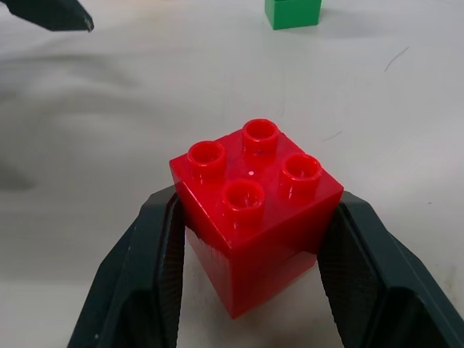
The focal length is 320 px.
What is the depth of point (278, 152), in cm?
8.6
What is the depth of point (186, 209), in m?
0.09
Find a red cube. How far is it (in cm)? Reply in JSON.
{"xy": [261, 199], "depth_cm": 6.7}
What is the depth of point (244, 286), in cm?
7.9
